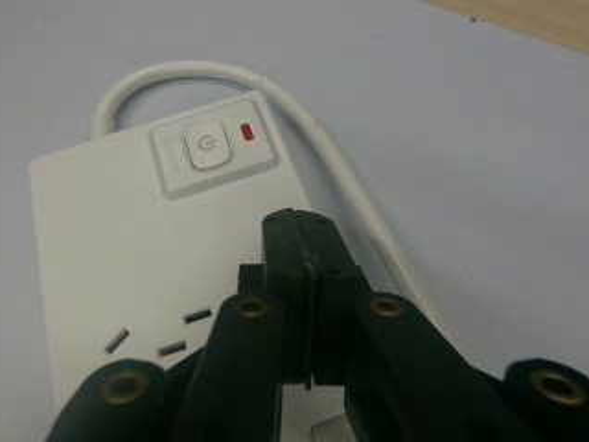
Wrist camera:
Operator: The power button near (208, 146) or the point at (265, 301), which one's closer?
Robot: the point at (265, 301)
Operator: Camera-wise, the point at (34, 96) or the small red indicator near (247, 131), which is closer?
Robot: the small red indicator near (247, 131)
Operator: From where this photo was taken, how far away is the point at (328, 253), in centimeters? Write numbers in words.
Robot: eight centimetres
Operator: Q: distance between the small red indicator near (247, 131) and the point at (265, 301), in centimeters? Write numbers in words.
Robot: seven centimetres
Operator: How far is it from the power button near (208, 146) over to the point at (85, 269), in centimeters? Write numbers in words.
Robot: five centimetres
Operator: Which is farther away in this picture, the point at (85, 269) or the point at (483, 210)?
Robot: the point at (483, 210)
Operator: camera to the point at (431, 175) distance pls
Measure in centimeters. Write numbers in words.
Robot: sixteen centimetres
Operator: How far back from the lens is the point at (17, 400), in centimeters? Write numbers in words.
Robot: twelve centimetres
